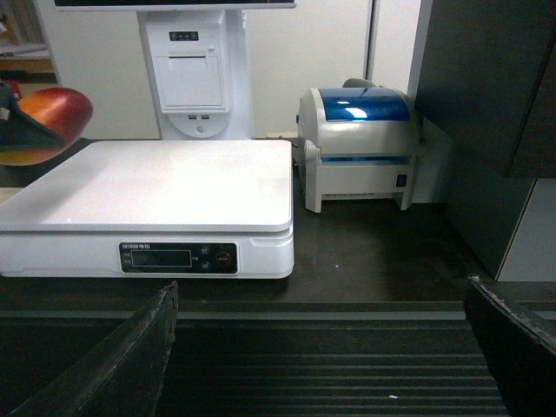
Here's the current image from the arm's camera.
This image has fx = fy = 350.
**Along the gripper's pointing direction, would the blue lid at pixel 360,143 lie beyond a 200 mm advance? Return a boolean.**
True

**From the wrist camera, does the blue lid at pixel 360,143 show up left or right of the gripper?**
Right

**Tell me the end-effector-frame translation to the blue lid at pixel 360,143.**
Right: 93 mm, down: 94 mm, forward: 419 mm

